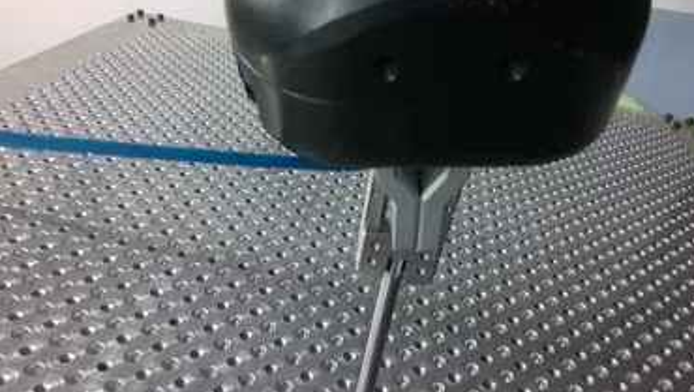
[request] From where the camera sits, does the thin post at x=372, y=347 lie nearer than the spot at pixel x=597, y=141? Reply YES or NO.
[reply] YES
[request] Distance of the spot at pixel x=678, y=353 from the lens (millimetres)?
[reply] 360 millimetres
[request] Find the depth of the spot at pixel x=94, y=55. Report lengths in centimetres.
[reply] 66.6 centimetres
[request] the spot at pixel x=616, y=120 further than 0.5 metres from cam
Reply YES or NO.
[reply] YES
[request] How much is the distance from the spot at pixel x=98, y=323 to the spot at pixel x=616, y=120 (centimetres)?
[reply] 67.7 centimetres
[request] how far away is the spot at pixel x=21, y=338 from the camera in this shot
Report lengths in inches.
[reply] 11.8 inches
